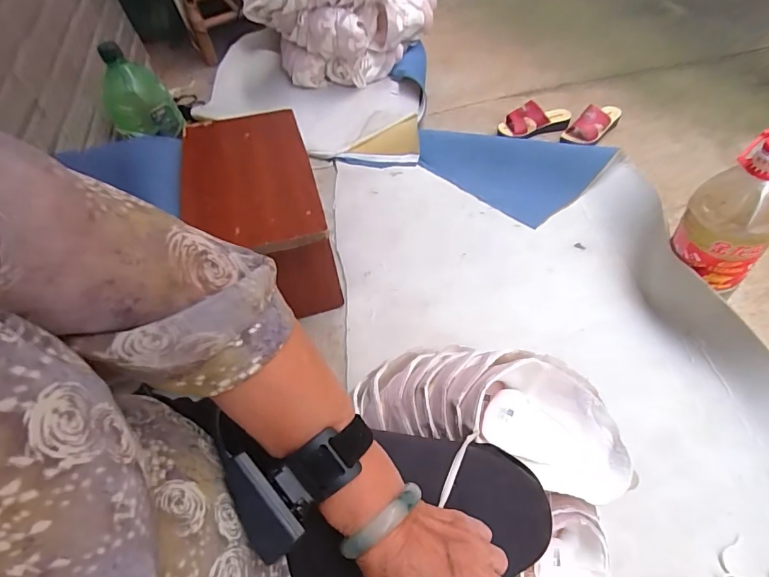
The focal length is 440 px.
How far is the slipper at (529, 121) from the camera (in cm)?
126.9
